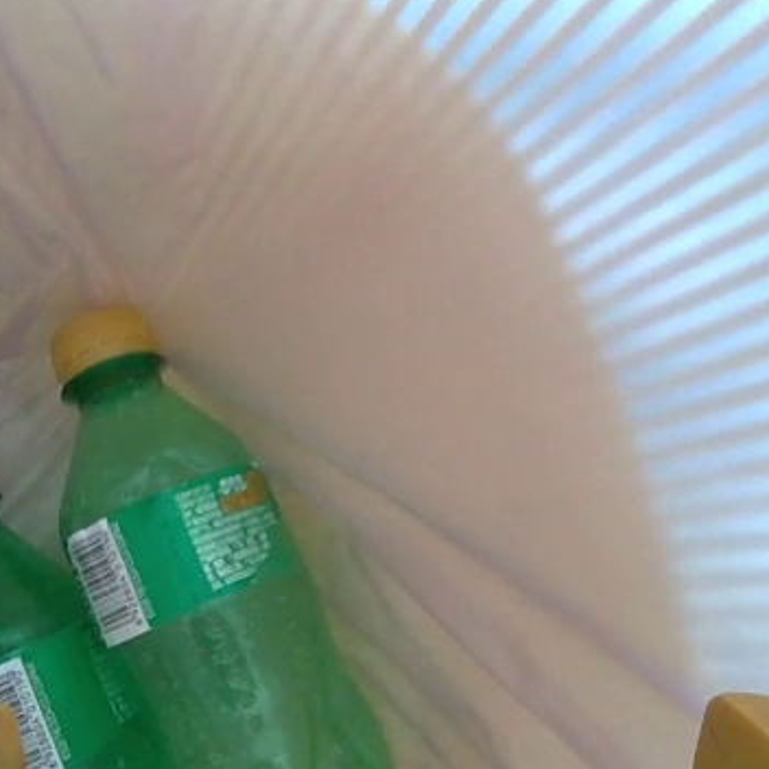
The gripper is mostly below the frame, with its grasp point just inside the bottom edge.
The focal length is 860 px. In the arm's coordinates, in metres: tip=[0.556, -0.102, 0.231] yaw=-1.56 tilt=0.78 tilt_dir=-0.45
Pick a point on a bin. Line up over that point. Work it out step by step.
Bin: pixel (527, 335)
Spot straight below the gripper: (140, 680)
Offset right in the picture ≈ 0.048 m
Offset up in the picture ≈ 0.062 m
Picture right, in the arm's axes = (cos(yaw), sin(yaw)) = (cos(-1.56), sin(-1.56)) = (0.011, -1.000)
Picture up, in the arm's axes = (-sin(yaw), cos(yaw)) = (1.000, 0.011)
Move = offset right × picture right + offset up × picture up = 0.048 × (0.011, -1.000) + 0.062 × (1.000, 0.011) = (0.063, -0.047) m
New position = tip + move = (0.556, -0.102) + (0.063, -0.047) = (0.619, -0.149) m
Length of the move = √(0.063² + (-0.047)²) = 0.079 m
Lined up already (within 0.02 m)? 0.079 ≥ 0.02, so no
